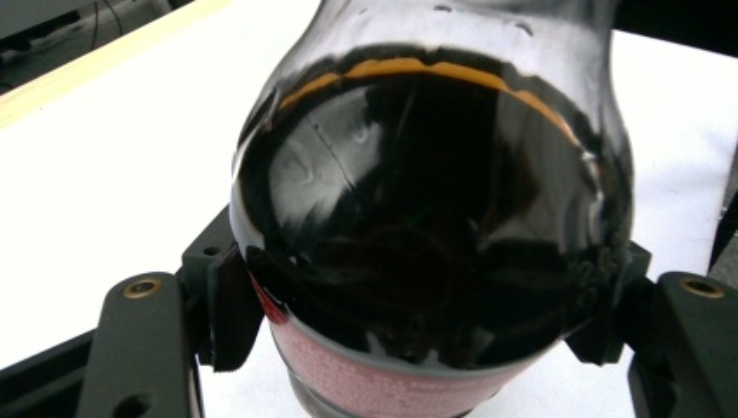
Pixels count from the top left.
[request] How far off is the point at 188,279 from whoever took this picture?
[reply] 7.3 centimeters
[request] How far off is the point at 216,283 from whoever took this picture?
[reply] 7.2 centimeters
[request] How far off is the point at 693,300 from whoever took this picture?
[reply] 6.3 centimeters
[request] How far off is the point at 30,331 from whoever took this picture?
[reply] 21.1 centimeters
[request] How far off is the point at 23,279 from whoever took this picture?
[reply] 23.1 centimeters
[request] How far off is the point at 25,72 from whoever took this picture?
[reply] 142.4 centimeters
